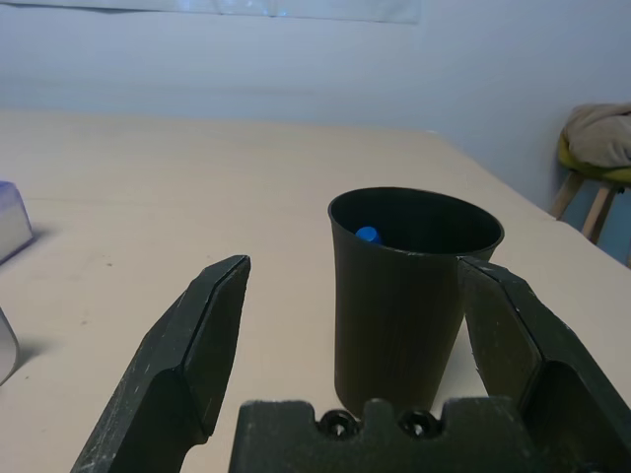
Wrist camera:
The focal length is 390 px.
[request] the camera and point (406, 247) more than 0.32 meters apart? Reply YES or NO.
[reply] NO
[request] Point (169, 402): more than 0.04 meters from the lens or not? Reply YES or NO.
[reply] YES
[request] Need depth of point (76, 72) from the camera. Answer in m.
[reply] approx. 1.37 meters
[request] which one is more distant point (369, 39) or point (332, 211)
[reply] point (369, 39)
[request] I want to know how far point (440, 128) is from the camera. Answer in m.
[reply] approx. 1.45 meters
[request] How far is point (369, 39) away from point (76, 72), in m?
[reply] approx. 1.04 meters
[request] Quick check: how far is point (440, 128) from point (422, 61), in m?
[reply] approx. 0.25 meters
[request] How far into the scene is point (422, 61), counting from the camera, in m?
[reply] approx. 1.34 meters
